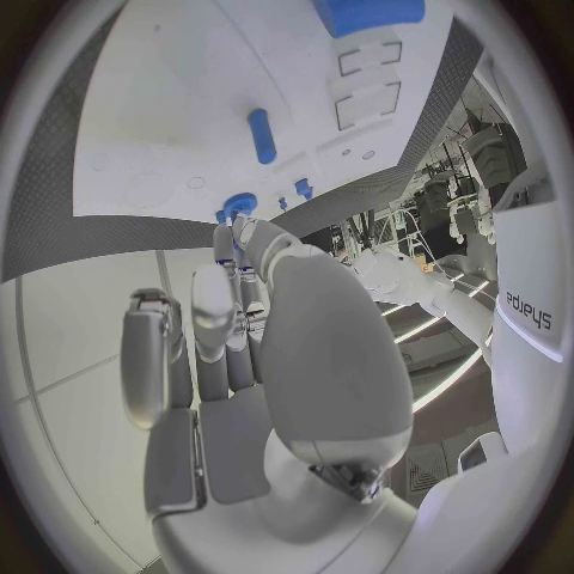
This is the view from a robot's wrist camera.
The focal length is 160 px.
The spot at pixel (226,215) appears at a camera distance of 268 mm.
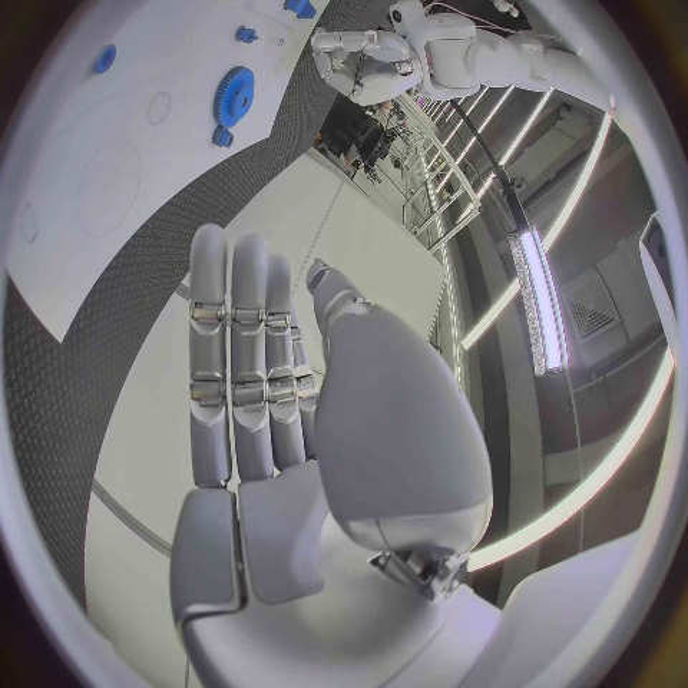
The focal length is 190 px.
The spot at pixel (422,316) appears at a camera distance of 1202 mm.
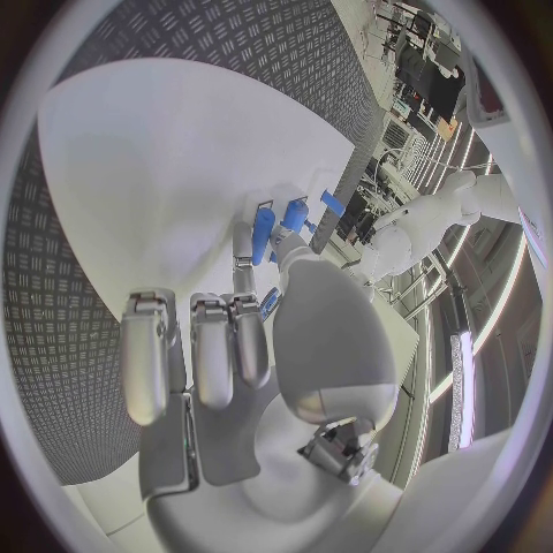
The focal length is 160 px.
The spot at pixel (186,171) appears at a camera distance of 68 mm.
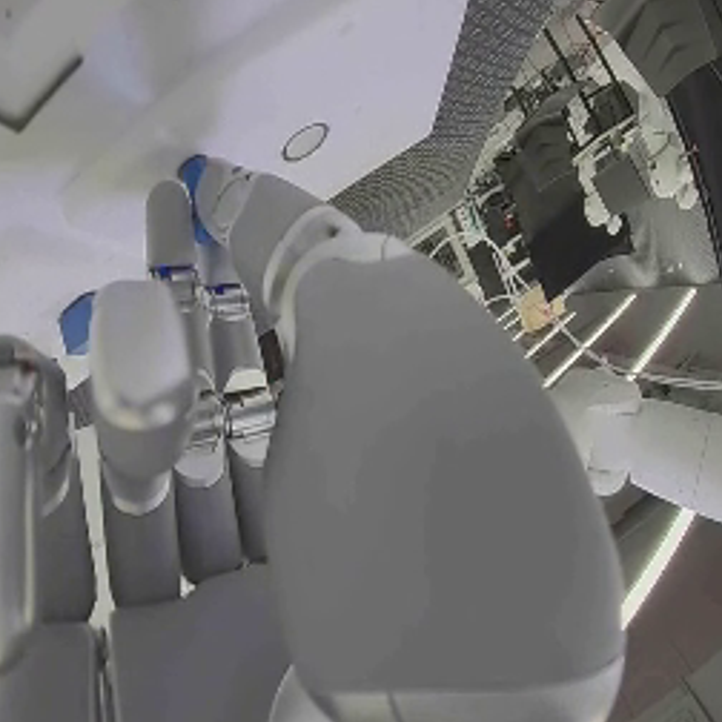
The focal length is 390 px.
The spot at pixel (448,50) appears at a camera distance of 165 mm.
